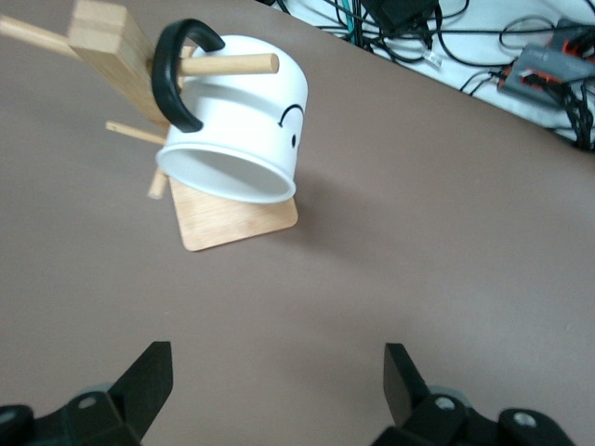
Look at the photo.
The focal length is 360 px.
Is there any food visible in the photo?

No, none is visible.

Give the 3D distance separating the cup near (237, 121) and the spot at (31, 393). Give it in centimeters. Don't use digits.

fifty centimetres

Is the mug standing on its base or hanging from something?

The mug is hanging by its handle from a wooden peg.

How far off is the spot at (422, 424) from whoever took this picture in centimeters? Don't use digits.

nine centimetres

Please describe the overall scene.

A wooden stand with several pegs rests on a plain brownish-grey surface, and a white mug with a black handle is on one of the pegs. Two black gripper fingers appear at the bottom edge of the view. Dark cables and electronic devices lie on a white surface in the upper right.

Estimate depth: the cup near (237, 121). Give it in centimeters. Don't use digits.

twenty-one centimetres

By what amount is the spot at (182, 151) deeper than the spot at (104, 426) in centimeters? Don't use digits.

sixteen centimetres

